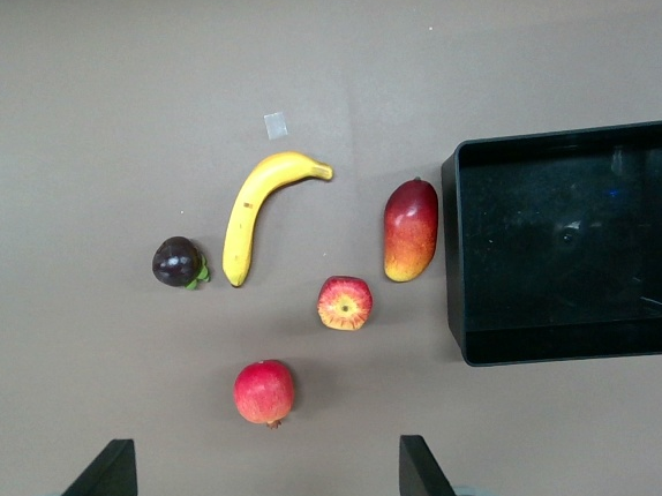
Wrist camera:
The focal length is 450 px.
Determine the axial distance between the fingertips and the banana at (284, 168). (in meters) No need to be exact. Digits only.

0.38

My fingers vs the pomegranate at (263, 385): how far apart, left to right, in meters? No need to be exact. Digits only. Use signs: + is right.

-0.03

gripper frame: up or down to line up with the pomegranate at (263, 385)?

down

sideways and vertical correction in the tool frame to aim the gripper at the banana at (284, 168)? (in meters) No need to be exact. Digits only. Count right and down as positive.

-0.01, -0.16

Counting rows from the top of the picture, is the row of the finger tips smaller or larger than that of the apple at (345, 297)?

larger

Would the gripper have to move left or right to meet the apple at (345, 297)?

right

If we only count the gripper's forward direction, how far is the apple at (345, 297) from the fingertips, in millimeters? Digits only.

358

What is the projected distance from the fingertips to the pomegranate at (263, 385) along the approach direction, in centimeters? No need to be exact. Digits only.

37

